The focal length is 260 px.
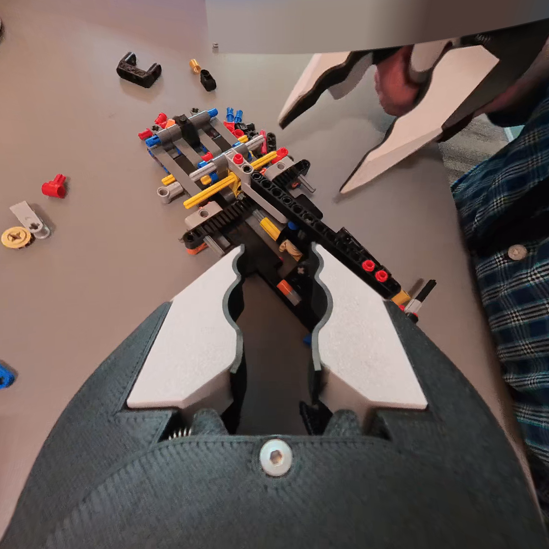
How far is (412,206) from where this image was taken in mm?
225

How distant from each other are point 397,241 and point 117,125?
8.90 inches

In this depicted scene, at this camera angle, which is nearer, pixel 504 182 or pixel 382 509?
pixel 382 509

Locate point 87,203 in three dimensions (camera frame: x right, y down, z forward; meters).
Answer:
(-0.116, -0.044, 0.166)

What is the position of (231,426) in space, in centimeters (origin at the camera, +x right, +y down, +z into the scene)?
(-2.2, 7.9, 13.8)

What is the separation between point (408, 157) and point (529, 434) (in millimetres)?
228

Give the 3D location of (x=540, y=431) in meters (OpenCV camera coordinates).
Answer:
(0.157, 0.093, 0.152)

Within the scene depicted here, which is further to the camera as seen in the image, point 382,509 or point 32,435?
point 32,435

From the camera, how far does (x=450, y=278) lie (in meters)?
0.205

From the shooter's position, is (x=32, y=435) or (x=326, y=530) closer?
(x=326, y=530)

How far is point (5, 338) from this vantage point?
0.132 meters

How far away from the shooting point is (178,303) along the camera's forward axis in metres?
0.093

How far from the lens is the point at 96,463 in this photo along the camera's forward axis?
0.172 feet

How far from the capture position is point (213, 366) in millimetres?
71

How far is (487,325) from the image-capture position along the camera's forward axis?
0.196m

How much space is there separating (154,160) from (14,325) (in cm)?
12.7

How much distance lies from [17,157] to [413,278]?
277 mm

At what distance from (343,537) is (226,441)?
0.024m

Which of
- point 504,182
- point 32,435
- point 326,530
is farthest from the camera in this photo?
point 504,182

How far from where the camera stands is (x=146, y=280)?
15.6cm

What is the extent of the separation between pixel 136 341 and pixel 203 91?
0.225 meters

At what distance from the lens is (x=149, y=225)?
169mm

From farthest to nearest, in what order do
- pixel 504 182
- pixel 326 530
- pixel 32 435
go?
pixel 504 182, pixel 32 435, pixel 326 530
